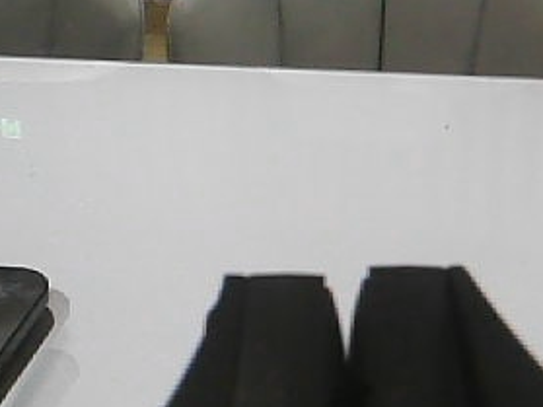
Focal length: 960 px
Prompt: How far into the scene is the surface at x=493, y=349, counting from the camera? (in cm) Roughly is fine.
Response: About 10 cm.

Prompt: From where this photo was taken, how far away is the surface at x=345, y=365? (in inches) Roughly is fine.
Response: About 4 in.

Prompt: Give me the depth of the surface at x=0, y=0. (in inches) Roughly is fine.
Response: About 47 in.

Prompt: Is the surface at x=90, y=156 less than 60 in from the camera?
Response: Yep.

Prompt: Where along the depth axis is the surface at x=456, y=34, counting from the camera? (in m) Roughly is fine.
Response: About 1.11 m.

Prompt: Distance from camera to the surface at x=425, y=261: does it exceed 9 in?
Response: Yep.

